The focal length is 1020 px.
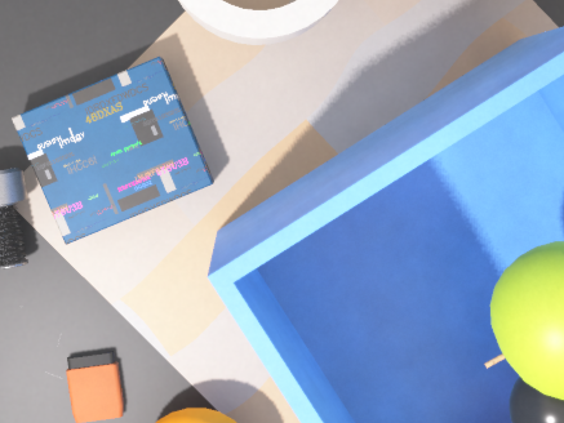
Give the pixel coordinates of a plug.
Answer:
(94, 387)

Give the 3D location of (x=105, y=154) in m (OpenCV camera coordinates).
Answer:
(-0.094, -0.031, 0.543)

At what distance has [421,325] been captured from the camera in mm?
582

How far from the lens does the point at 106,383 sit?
0.573 m

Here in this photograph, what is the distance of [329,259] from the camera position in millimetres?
577

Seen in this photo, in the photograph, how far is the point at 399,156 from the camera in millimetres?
405

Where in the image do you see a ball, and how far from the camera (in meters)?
(556, 421), 0.486 meters

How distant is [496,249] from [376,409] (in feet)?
0.370

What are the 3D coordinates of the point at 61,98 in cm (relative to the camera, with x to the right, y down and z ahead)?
(-11.7, -6.0, 53.9)

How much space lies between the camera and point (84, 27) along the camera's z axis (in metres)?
0.563

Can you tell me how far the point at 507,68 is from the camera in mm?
466

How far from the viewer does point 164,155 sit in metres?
0.544

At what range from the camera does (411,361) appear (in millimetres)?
584
